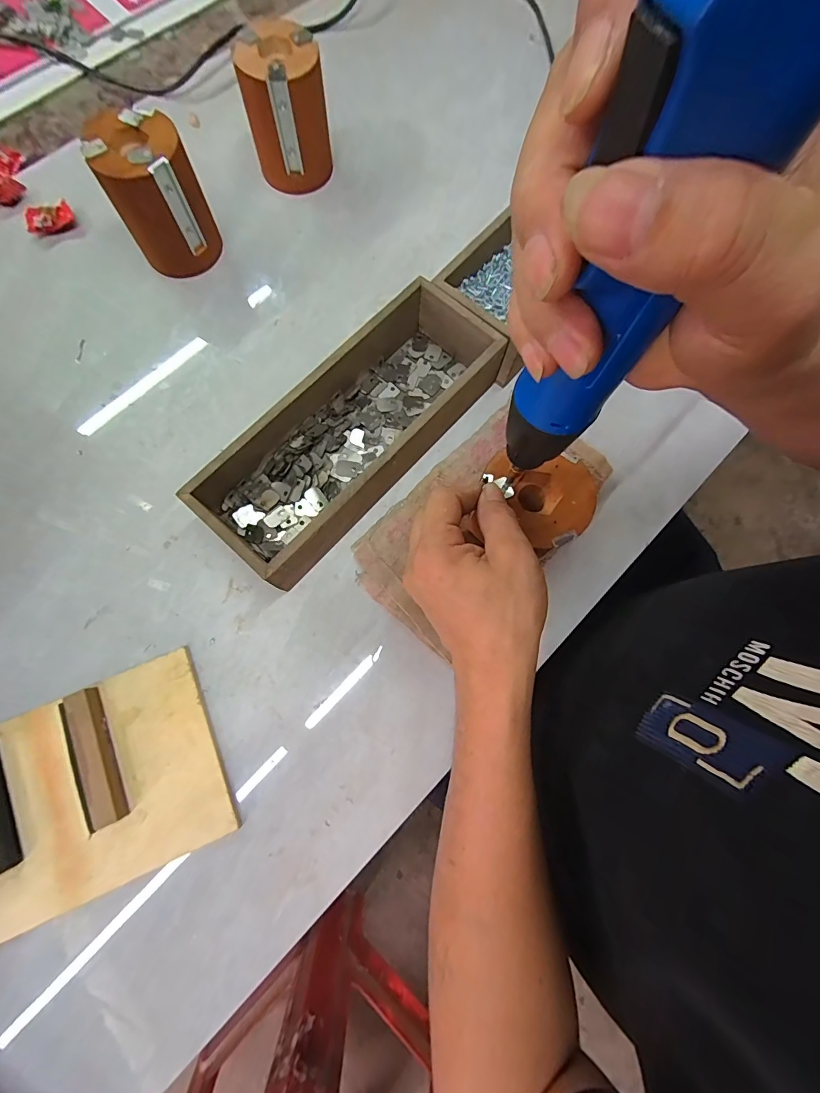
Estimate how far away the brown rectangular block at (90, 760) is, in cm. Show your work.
Edges: (77, 691), (111, 825)
Actual span ≈ 10.2 cm
Apparent span = sqrt((111 - 77)^2 + (825 - 691)^2) = 138 px
Focal length ≈ 430 px
Distance = focal length * actual span / apparent span = 430 * 10.2 / 138 = 31.8 cm
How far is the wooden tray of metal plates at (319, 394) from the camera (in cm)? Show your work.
Edges: (469, 307), (230, 548)
Actual span ≈ 29.6 cm
Apparent span = sqrt((469 - 230)^2 + (548 - 307)^2) = 339 px
Distance = focal length * actual span / apparent span = 430 * 29.6 / 339 = 37.5 cm
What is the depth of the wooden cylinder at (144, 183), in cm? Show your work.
Edges: (109, 108), (194, 276)
Actual span ≈ 17.7 cm
Apparent span = sqrt((194 - 109)^2 + (276 - 108)^2) = 188 px
Distance = focal length * actual span / apparent span = 430 * 17.7 / 188 = 40.5 cm
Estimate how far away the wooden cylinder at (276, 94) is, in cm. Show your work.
Edges: (266, 17), (310, 193)
Actual span ≈ 18.2 cm
Apparent span = sqrt((310 - 266)^2 + (193 - 17)^2) = 181 px
Distance = focal length * actual span / apparent span = 430 * 18.2 / 181 = 43.2 cm
